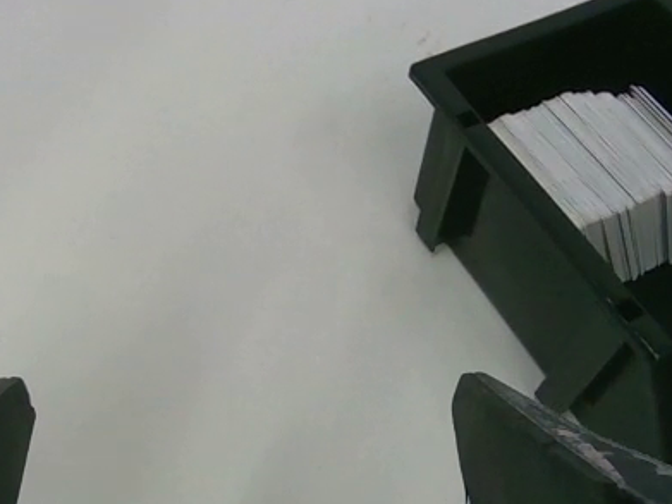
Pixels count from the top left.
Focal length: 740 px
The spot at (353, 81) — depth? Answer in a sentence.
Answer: It's 39.7 cm away.
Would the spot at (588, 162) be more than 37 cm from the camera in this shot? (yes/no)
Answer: no
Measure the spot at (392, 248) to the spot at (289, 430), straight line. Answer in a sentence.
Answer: It comes to 9.8 cm.
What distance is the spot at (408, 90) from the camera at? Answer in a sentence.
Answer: It's about 39.7 cm away.
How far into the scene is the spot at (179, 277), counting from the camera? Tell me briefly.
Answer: Close to 32.2 cm.
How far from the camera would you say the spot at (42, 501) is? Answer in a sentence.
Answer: It's about 26.1 cm away.
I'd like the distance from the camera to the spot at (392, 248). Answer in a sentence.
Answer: It's 33.9 cm away.
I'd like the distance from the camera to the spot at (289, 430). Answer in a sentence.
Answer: The depth is 28.7 cm.
